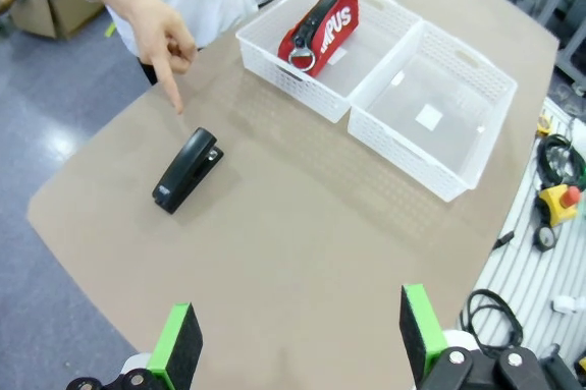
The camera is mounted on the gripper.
How long do you think the black stapler is? No need to be exact. Use a full sentence. -> Lengthwise, the black stapler comes in at around 117 millimetres.
depth of the black stapler
No need to be exact. Use a full sentence. -> Measured from the camera, the black stapler is 484 millimetres away.
How far is the small white label at pixel [428, 116] from where the picture was taken? No need to be exact. Use a full sentence. -> The depth at the small white label at pixel [428, 116] is 583 millimetres.
